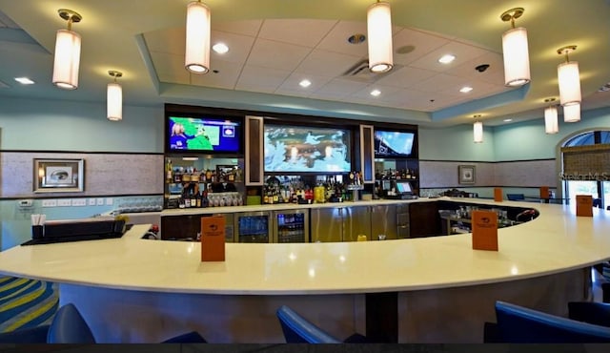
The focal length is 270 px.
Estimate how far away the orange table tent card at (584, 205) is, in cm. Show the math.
Endpoints: (584, 194), (584, 216)
Physical span: about 23.6 cm
Span in pixels = 216 - 194 = 22 px
Distance = focal length * physical span / span in pixels = 270 * 23.6 / 22 = 289.6 cm
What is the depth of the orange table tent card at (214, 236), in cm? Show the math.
Endpoints: (213, 215), (212, 261)
Physical span: about 25.4 cm
Span in pixels = sqrt((213 - 212)^2 + (261 - 215)^2) = 46 px
Distance = focal length * physical span / span in pixels = 270 * 25.4 / 46 = 149.1 cm
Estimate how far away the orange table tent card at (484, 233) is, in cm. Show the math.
Endpoints: (484, 209), (485, 250)
Physical span: about 25.1 cm
Span in pixels = sqrt((485 - 484)^2 + (250 - 209)^2) = 41 px
Distance = focal length * physical span / span in pixels = 270 * 25.1 / 41 = 165.3 cm
